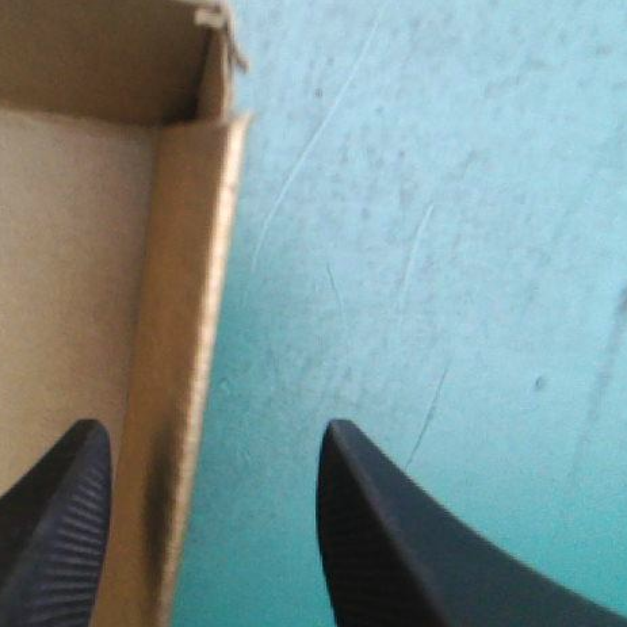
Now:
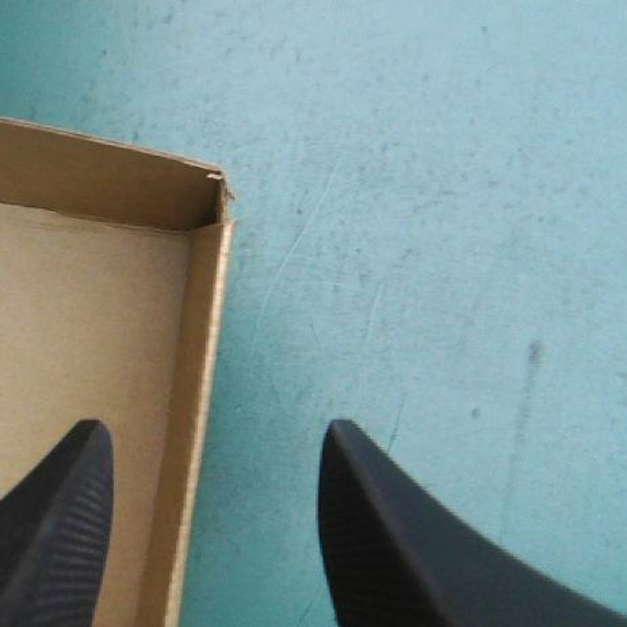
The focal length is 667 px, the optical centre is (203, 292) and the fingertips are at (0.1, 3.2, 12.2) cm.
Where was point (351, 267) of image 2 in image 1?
[389, 180]
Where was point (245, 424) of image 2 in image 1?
[232, 404]
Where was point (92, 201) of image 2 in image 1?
[4, 76]
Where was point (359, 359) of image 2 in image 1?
[391, 313]
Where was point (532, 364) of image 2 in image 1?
[622, 316]
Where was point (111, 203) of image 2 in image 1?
[34, 81]
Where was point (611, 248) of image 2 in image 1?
out of view
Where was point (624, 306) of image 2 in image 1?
out of view
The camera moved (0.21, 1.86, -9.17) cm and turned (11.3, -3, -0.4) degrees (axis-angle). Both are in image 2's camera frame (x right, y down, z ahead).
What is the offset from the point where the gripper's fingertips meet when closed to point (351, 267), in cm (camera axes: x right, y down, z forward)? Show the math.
In image 1: (389, 180)
Lens distortion: small
With the camera's turn undone = (389, 180) rotated by (-11.3, 3, 0.4) degrees = (425, 313)
Shift in x = 425 - 351 = 74 px
Pixels from centre = 425 - 203 = 222 px
Depth = (focal length * move right - pixels from centre * move ahead) / shift = (667 * 0.21 - 222 * (-9.17)) / 74 = (140.07 - (-2035.74)) / 74 = 2175.81 / 74 = 29.4 cm
Right of the camera = (x - centre x) * depth / focal length = (351 - 203) * 29.4 / 667 = 6.5 cm
Down from the camera = (y - centre y) * depth / focal length = (267 - 292) * 29.4 / 667 = -1.1 cm
Offset = (right, down, depth) - fingertips = (6.5, -1.1, 29.4) - (0.1, 3.2, 12.2) = (6.4, -4.3, 17.2) cm
Between the fingers? no
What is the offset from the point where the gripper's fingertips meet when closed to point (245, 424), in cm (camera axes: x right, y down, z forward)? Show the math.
In image 1: (232, 404)
Lens distortion: small
With the camera's turn undone = (232, 404) rotated by (-11.3, 3, 0.4) degrees = (268, 547)
Shift in y = 547 - 424 = 123 px
Pixels from centre = 547 - 292 = 255 px
Depth = (focal length * move down - pixels from centre * move ahead) / shift = (667 * 1.86 - 255 * (-9.17)) / 123 = (1240.62 - (-2338.35)) / 123 = 3578.97 / 123 = 29.1 cm
Right of the camera = (x - centre x) * depth / focal length = (245 - 203) * 29.1 / 667 = 1.8 cm
Down from the camera = (y - centre y) * depth / focal length = (424 - 292) * 29.1 / 667 = 5.8 cm
Offset = (right, down, depth) - fingertips = (1.8, 5.8, 29.1) - (0.1, 3.2, 12.2) = (1.7, 2.6, 16.9) cm
Between the fingers? no
